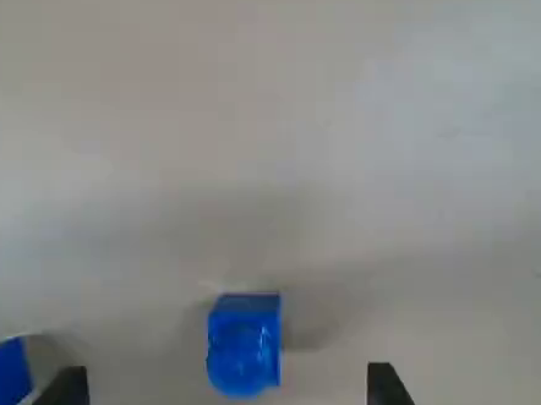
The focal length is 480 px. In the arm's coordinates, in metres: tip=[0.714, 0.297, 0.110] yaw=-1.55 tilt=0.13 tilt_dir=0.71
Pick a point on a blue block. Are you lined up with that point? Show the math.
Blue block: at (245, 321)
Spot straight below the gripper: (251, 317)
Error right in the image ≈ -0.003 m
Error up in the image ≈ -0.002 m
Image right, in the arm's axes = (cos(yaw), sin(yaw)) = (cos(-1.55), sin(-1.55)) = (0.021, -1.000)
Image up, in the arm's axes = (-sin(yaw), cos(yaw)) = (1.000, 0.021)
Move = error right × image right + error up × image up = -0.003 × (0.021, -1.000) + (-0.002) × (1.000, 0.021) = (-0.002, 0.003) m
Goal = tip + move = (0.714, 0.297) + (-0.002, 0.003) = (0.712, 0.300) m
Distance to move = √((-0.002)² + 0.003²) = 0.004 m
Lined up (within 0.02 m)? 0.004 < 0.02, so yes
